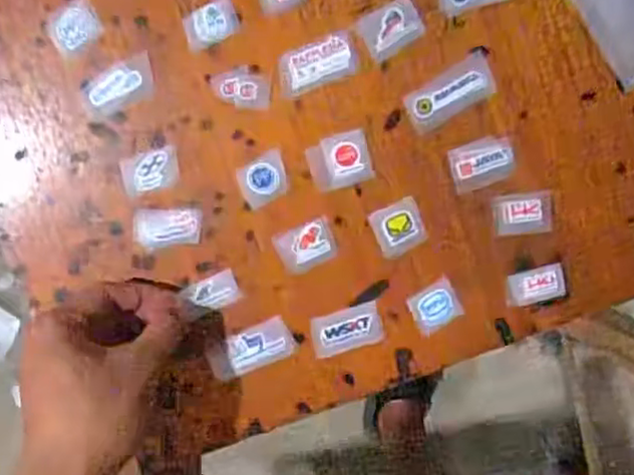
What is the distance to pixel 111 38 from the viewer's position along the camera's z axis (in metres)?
0.432

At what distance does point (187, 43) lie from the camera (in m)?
0.435

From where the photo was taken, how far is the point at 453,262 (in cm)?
45.3

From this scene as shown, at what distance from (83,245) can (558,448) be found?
108.8cm

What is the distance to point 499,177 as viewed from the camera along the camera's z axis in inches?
17.72

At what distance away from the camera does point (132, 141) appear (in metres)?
0.437

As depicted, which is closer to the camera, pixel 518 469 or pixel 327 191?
pixel 327 191

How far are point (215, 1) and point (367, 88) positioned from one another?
11.2 cm

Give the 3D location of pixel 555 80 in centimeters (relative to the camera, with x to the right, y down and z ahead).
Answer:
(15.6, -10.3, 44.9)

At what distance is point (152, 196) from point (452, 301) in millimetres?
209

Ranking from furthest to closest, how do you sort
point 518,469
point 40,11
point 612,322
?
point 518,469 > point 612,322 > point 40,11

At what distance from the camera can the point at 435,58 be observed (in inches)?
17.51

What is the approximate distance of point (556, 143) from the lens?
17.76 inches

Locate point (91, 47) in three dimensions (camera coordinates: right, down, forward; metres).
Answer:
(-0.144, -0.121, 0.431)

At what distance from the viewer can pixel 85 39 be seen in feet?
1.412

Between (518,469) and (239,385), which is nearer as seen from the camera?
(239,385)

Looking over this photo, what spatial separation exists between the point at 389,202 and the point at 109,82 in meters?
0.197

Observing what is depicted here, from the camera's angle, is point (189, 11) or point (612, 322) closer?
point (189, 11)

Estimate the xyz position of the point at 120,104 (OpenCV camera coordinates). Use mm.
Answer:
(-126, -86, 436)

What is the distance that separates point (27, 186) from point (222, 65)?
5.82 inches

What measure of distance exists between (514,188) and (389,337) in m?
0.128

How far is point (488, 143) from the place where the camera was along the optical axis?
44.8 cm

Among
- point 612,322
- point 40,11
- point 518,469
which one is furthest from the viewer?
point 518,469
